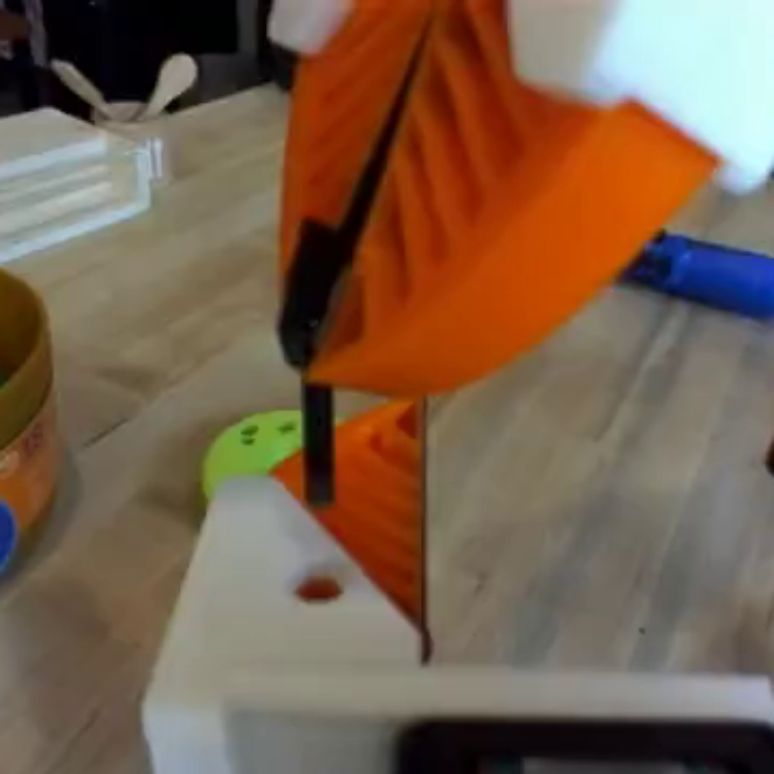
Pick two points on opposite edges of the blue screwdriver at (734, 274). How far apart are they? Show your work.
Physical size ≈ 4.5 cm
Endpoints: (726, 308), (741, 250)
Size in pixels = √((741 - 726)² + (308 - 250)²) = 60 px
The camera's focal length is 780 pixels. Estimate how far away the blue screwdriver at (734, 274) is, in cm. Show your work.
Depth = focal length × physical size / size in pixels = 780 × 4.5 / 60 = 58.5 cm
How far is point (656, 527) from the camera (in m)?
0.409
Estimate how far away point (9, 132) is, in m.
0.605
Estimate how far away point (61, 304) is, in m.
0.511
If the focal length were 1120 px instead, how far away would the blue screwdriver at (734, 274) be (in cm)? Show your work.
Depth = focal length × physical size / size in pixels = 1120 × 4.5 / 60 = 84.0 cm
